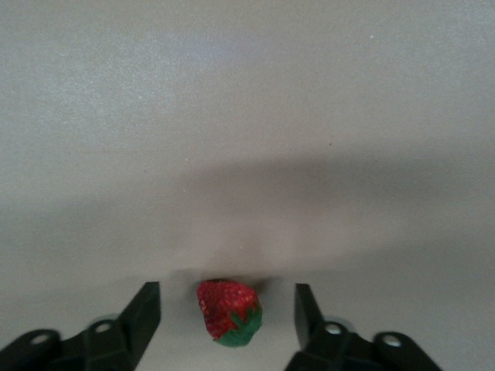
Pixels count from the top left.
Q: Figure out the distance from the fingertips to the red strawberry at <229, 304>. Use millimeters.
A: 6 mm
